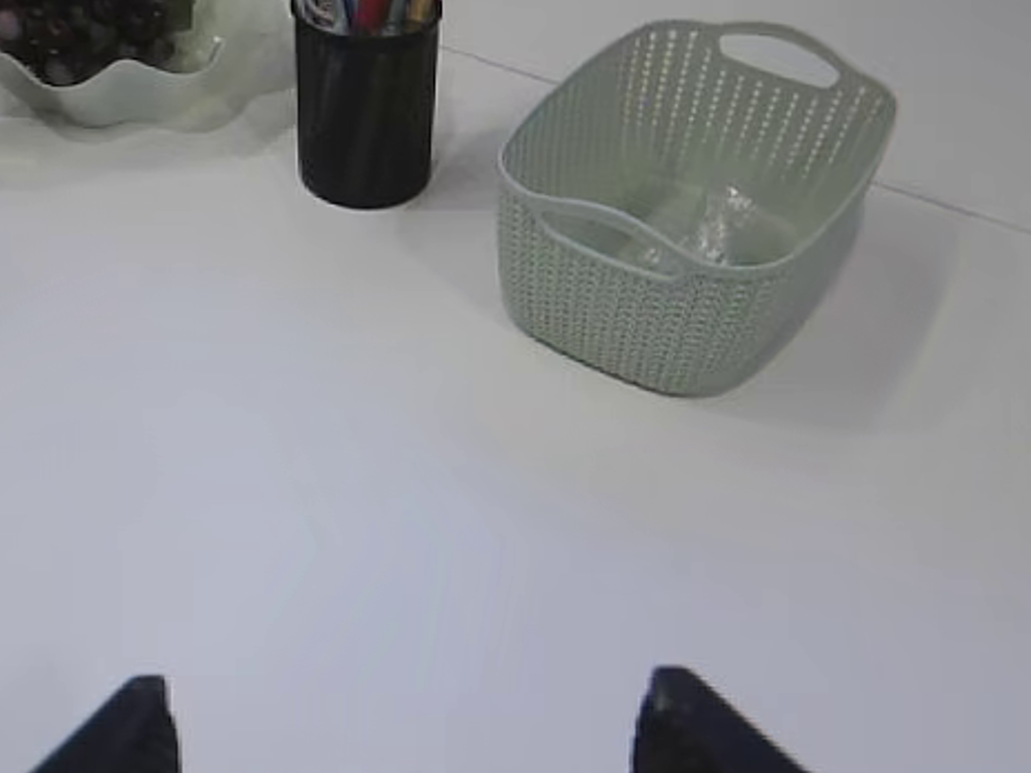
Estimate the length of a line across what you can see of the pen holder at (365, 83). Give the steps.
Real span ≈ 9.9 cm
Edge pixels: (367, 36), (372, 207)
Apparent span = √((372 − 367)² + (207 − 36)²) = 171 px
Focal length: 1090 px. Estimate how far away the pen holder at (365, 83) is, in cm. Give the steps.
Depth = focal length × real span ÷ apparent span = 1090 × 9.9 ÷ 171 = 63.1 cm
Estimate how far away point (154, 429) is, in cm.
51.5
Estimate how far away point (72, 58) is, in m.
0.66
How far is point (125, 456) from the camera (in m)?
0.50
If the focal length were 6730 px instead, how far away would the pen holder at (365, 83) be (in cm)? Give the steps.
Depth = focal length × real span ÷ apparent span = 6730 × 9.9 ÷ 171 = 389.6 cm
